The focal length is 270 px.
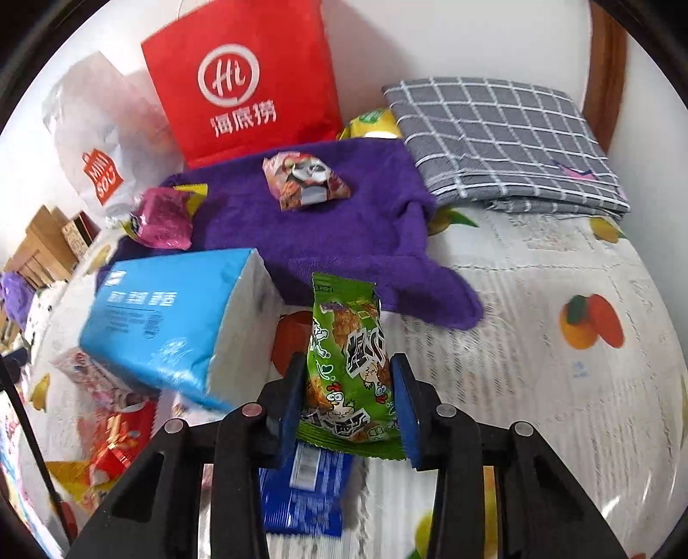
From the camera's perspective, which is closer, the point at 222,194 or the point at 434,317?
the point at 434,317

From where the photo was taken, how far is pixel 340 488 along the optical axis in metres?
0.101

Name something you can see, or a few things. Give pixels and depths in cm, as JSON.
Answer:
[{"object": "fruit-print tablecloth", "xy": [537, 386], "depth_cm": 12.6}, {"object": "green snack packet", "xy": [348, 365], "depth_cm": 9.2}, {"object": "panda packet", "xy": [305, 181], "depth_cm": 21.8}, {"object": "blue packet", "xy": [300, 486], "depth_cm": 9.9}, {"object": "blue tissue pack", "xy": [172, 317], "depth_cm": 11.6}, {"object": "folded grey checked cloth", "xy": [504, 138], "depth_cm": 24.6}]

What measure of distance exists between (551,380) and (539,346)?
0.025 m

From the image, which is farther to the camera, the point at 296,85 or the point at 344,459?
the point at 296,85

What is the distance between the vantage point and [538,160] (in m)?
0.229

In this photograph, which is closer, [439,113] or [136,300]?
[136,300]

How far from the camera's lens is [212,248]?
0.235m

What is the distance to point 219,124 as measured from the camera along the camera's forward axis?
0.865ft

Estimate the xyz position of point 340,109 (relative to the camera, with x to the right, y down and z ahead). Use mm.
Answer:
(-13, -279, 335)

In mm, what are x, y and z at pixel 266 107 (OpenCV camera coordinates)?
(-99, -221, 249)

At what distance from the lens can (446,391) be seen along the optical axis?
0.137m

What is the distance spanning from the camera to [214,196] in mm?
304

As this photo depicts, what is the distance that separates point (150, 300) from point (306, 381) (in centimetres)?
11.0

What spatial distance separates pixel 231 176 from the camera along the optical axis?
309mm

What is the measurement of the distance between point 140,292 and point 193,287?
0.050 m

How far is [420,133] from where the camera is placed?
0.240 meters

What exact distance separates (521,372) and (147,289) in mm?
240
